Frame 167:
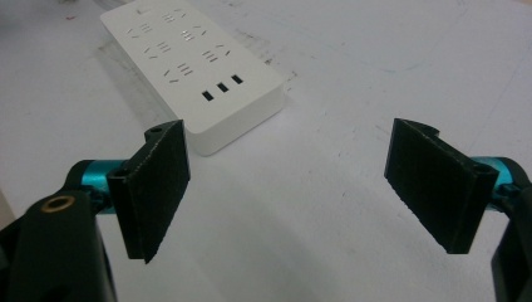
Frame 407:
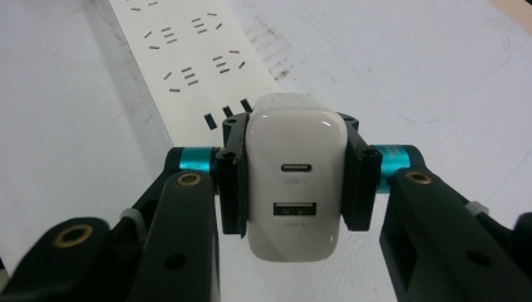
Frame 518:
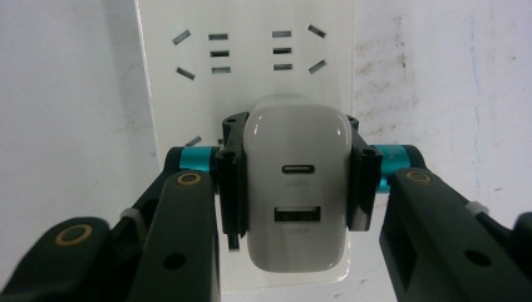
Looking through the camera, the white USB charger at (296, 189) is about 8.5 cm away.
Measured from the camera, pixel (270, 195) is 8.7 cm away.
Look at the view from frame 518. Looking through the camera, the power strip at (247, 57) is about 11.0 cm away.
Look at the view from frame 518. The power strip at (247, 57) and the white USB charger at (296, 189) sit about 5.8 cm from each other.
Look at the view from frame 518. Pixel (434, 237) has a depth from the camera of 5.4 cm.
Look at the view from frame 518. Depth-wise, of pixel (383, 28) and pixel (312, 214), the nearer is pixel (312, 214).
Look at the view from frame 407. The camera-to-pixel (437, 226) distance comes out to 5.8 cm.
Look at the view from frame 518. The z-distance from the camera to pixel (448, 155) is 15.8 cm.
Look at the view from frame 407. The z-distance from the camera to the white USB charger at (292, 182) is 9.6 cm.
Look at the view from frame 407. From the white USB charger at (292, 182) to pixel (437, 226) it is 4.7 cm.
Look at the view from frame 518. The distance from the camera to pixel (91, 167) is 14.6 cm.
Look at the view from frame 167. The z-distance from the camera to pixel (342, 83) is 25.4 cm.
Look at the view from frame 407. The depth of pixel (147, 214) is 7.6 cm.
